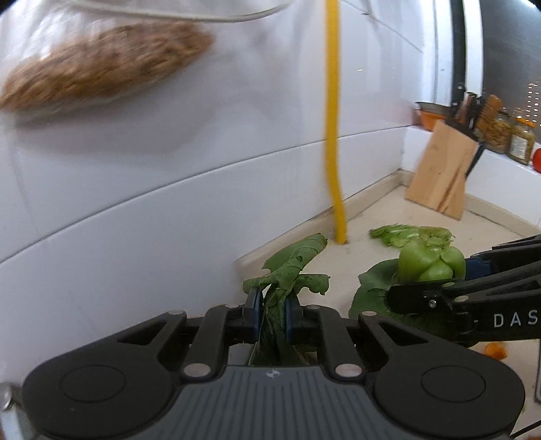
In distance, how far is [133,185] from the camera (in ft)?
0.683

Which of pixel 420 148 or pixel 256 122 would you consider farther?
pixel 420 148

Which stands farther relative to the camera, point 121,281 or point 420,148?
point 420,148

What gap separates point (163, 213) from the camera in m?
0.240

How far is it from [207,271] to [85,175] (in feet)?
0.599

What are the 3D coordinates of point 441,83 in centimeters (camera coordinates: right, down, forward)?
(52.8, -42.9, 59.2)

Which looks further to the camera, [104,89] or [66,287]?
[66,287]

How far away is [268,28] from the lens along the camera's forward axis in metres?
0.233

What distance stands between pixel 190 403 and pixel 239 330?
0.161 feet

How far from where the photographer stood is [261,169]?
1.017 ft

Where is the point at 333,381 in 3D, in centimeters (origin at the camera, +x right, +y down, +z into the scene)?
(1.5, 3.9, 5.3)

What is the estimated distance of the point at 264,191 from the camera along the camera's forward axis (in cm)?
32.7

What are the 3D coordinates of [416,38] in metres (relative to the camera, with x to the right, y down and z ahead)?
(0.399, -0.505, 0.500)

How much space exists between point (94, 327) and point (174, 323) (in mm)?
223

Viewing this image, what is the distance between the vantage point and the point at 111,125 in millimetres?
173

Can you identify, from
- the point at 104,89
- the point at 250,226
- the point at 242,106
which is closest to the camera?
the point at 104,89

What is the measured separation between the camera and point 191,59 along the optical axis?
17.4 cm

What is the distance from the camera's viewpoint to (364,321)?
0.083 meters

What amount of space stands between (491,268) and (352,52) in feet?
1.214

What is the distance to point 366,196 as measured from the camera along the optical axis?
521 millimetres

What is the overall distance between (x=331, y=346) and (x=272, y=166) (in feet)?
0.906

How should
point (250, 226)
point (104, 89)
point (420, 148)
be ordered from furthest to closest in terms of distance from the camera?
point (420, 148) > point (250, 226) > point (104, 89)

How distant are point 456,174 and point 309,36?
42.1 centimetres
